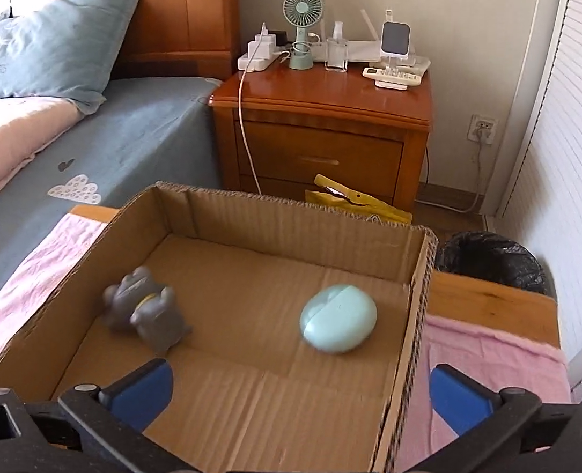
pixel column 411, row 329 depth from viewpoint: 0.24 metres
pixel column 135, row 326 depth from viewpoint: 0.26 metres
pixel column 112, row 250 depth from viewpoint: 0.31 metres
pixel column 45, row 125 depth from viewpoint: 0.74 metres
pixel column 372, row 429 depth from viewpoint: 0.23 metres
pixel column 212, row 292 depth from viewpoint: 0.33 metres
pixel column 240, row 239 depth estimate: 0.36 metres
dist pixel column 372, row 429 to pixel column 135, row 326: 0.17 metres
